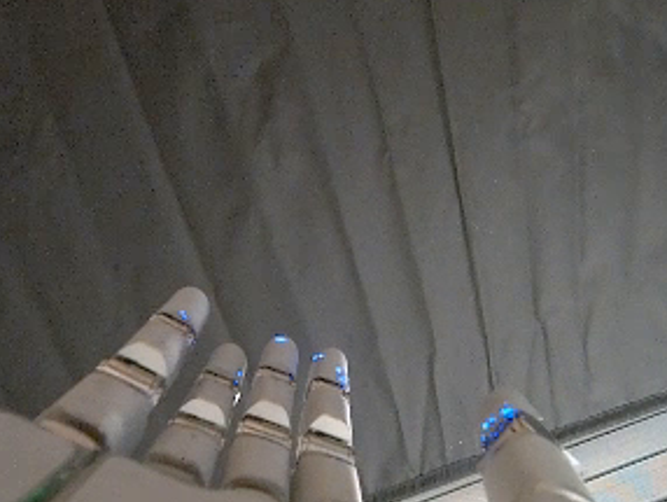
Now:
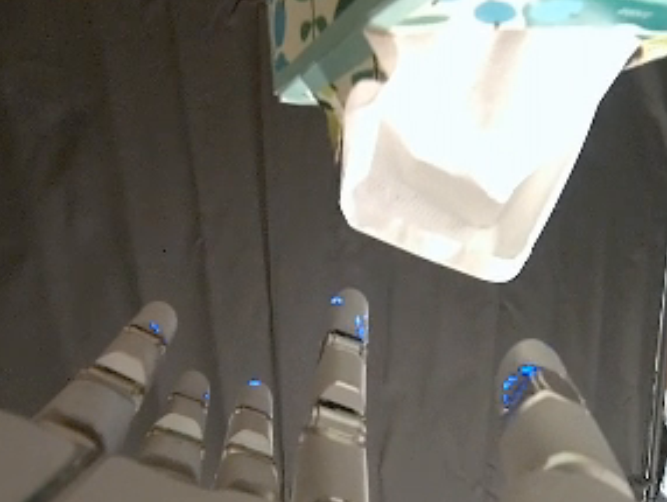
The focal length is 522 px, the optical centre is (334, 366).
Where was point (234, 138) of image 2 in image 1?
[408, 41]
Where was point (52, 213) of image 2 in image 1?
[262, 162]
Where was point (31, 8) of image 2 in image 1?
out of view
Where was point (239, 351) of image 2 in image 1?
[436, 254]
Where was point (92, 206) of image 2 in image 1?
[293, 146]
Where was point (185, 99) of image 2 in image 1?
[358, 15]
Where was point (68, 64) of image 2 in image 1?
[255, 16]
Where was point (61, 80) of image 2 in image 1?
[251, 34]
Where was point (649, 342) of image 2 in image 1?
out of view
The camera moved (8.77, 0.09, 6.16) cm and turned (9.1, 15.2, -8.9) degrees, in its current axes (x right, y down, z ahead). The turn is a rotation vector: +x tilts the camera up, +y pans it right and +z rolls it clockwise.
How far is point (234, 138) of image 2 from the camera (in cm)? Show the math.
In image 1: (408, 41)
Lens distortion: small, but non-square pixels can throw off triangulation
Depth ≈ 67.4 cm
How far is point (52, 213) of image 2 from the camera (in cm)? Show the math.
In image 1: (262, 162)
Lens distortion: small, but non-square pixels can throw off triangulation
Depth ≈ 61.7 cm
